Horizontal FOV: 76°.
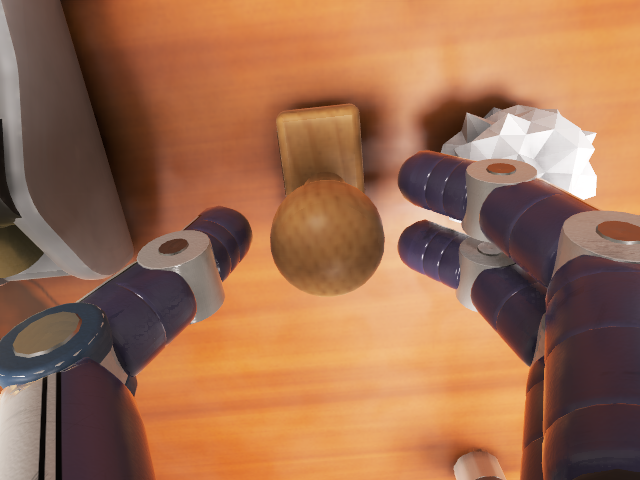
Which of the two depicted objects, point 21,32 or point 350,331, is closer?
point 21,32

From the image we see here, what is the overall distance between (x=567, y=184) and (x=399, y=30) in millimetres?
79

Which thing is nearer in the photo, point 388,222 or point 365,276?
point 365,276

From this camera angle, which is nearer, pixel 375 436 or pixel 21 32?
pixel 21 32

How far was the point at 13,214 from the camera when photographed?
0.122 metres

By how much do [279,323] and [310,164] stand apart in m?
0.083

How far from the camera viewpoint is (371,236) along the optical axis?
4.04 inches

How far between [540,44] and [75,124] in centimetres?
17.0

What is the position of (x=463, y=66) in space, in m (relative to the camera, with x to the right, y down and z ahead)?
(0.054, -0.065, 0.154)

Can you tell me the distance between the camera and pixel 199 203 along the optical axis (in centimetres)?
17.4

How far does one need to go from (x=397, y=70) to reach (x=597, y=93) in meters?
0.078

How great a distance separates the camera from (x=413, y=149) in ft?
0.543

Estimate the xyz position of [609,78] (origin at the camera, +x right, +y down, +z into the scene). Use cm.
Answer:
(10.9, -6.1, 15.6)

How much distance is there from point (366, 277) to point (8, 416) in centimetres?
7.7

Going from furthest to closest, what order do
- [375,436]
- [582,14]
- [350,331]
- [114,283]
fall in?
[375,436]
[350,331]
[582,14]
[114,283]

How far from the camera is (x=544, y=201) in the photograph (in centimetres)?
8.4

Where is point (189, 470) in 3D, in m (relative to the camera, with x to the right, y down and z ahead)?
(-0.074, 0.130, 0.233)

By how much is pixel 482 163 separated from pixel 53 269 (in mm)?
159

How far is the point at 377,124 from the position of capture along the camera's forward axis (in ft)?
0.531

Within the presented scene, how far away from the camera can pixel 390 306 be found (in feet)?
0.632

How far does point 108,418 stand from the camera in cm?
6.4

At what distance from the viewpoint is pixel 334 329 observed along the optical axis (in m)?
0.198

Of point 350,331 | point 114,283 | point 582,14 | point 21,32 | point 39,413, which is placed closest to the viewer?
point 39,413
